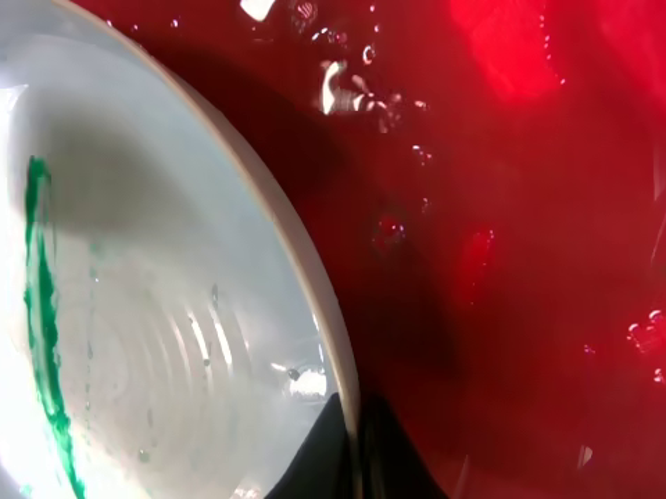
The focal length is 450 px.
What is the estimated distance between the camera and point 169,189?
107 millimetres

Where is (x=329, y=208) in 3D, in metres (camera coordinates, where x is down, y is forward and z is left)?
(-0.008, 0.092, 0.001)

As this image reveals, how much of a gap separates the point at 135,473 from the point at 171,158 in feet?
0.313

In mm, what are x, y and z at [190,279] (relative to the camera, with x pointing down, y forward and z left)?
(7, 109, 34)

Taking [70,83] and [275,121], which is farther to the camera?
[70,83]

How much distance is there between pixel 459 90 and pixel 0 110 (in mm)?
127

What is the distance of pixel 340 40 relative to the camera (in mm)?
84

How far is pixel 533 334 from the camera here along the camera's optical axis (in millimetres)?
80

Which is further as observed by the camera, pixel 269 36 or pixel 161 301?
pixel 161 301

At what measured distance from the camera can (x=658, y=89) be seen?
0.208 ft

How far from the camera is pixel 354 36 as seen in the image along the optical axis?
0.082 m

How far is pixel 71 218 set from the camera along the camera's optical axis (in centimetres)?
12.5

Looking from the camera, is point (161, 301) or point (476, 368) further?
point (161, 301)

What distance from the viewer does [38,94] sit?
0.396 ft

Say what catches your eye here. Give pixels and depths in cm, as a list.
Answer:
- red tray floor (570, 208): 7.2 cm

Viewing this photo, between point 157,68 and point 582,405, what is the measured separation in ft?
0.353

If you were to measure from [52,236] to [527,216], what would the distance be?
0.125m

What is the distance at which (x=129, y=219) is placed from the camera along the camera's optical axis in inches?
4.53
